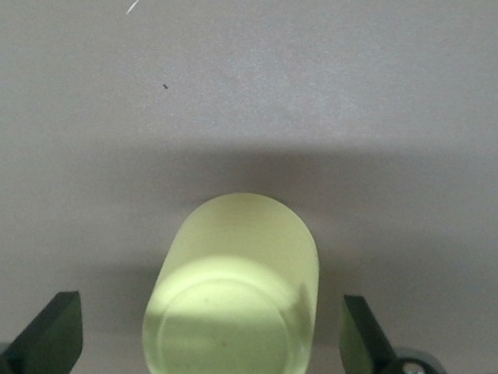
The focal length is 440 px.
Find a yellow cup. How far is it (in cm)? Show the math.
Pixel: (230, 314)
Edge pixels: (151, 295), (314, 316)
Size in pixels = √((314 − 151)² + (316 − 295)²) = 164 px
Actual size ≈ 5.5 cm
Depth = focal length × actual size ÷ size in pixels = 440 × 5.5 ÷ 164 = 14.8 cm
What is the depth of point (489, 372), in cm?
21.4
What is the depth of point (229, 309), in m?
0.14
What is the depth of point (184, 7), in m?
0.22
